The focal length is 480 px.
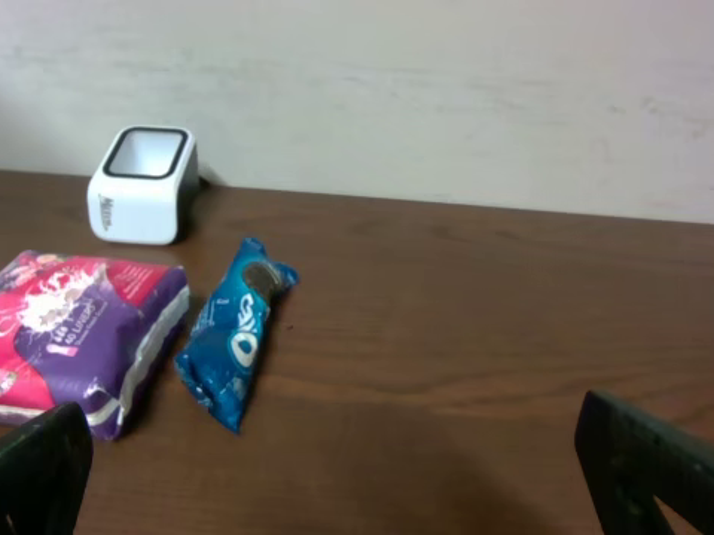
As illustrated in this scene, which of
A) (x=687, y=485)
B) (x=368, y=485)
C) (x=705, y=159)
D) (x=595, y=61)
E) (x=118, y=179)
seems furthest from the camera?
(x=705, y=159)

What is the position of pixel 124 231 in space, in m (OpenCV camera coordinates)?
(-0.228, -0.036, 0.456)

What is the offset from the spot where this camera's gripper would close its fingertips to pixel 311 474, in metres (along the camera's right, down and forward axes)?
(-0.019, 0.082, 0.176)

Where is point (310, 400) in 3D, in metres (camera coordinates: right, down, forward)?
(-0.031, 0.088, 0.317)

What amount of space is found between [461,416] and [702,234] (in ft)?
1.497

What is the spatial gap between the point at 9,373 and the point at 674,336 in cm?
47.9

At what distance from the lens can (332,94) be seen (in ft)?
1.780

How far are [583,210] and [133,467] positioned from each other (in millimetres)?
565

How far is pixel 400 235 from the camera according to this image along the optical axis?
52.6cm

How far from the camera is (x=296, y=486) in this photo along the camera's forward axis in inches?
10.36

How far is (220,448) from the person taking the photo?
27.8 centimetres

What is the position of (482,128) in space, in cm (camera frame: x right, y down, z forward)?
(14.2, -15.9, 56.1)

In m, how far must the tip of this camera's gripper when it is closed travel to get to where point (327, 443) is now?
0.208

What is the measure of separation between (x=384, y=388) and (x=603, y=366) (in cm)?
17.1

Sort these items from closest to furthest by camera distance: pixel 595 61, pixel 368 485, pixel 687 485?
pixel 687 485, pixel 368 485, pixel 595 61

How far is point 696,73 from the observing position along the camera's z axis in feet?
1.733

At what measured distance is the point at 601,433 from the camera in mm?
91

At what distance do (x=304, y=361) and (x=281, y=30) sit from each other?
36.2cm

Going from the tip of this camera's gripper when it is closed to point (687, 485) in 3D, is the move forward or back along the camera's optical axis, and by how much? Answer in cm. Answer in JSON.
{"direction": "back", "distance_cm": 2.3}

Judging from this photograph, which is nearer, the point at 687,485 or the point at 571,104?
the point at 687,485

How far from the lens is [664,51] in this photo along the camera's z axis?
517mm

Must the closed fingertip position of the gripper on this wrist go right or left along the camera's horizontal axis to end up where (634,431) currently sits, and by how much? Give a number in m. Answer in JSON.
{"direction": "right", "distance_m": 0.052}

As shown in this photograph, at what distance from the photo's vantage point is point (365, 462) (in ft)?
0.922

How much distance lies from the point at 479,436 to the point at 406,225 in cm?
28.8

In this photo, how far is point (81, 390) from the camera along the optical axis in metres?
0.249

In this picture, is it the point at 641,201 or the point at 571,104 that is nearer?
the point at 571,104
